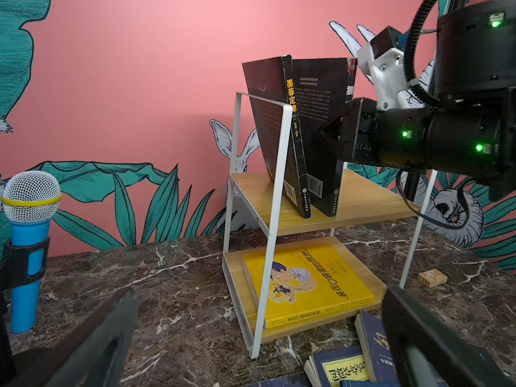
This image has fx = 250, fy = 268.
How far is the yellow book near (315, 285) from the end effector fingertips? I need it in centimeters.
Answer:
41.8
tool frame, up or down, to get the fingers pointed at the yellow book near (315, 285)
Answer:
down
